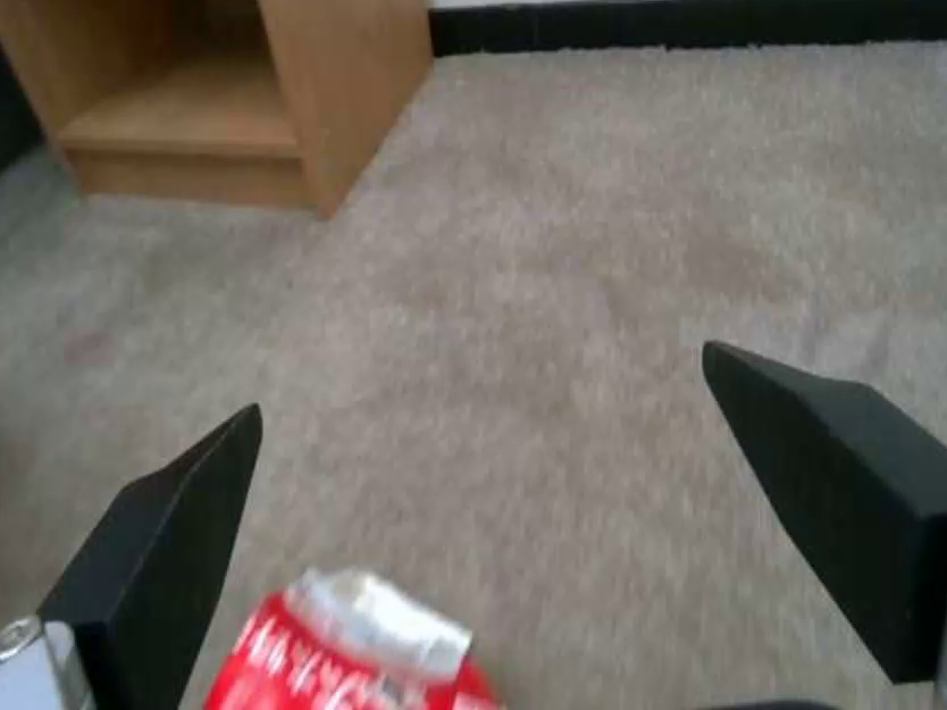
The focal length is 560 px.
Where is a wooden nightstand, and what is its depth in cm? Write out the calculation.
Location: (241, 64)
Endpoints: (6, 54), (432, 54)
Apparent span = 432 - 6 = 426 px
True span ≈ 49.5 cm
Distance = focal length * true span / apparent span = 560 * 49.5 / 426 = 65.1 cm
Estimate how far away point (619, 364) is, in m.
0.39
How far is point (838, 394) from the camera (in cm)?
9.6
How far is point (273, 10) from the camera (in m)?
0.47
